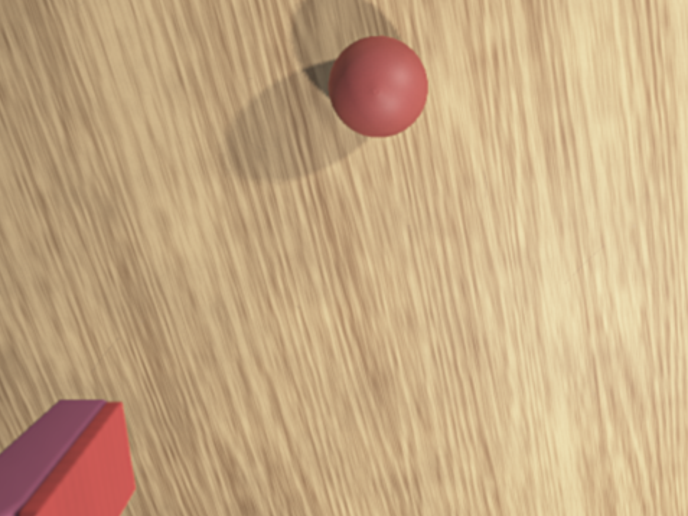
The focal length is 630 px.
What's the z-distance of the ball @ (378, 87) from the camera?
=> 29.3 cm
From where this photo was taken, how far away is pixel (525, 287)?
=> 37.3 cm
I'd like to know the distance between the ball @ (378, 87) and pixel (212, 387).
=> 22.5 cm
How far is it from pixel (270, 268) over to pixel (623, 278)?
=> 21.0 cm
